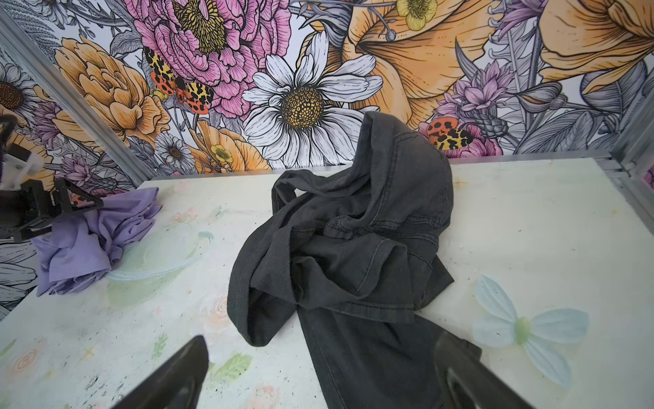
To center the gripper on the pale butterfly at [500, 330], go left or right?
right
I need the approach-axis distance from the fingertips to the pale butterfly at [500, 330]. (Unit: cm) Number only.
11.6
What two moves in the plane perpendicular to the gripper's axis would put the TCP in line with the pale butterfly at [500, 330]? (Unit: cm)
right 20.9; down 13.9
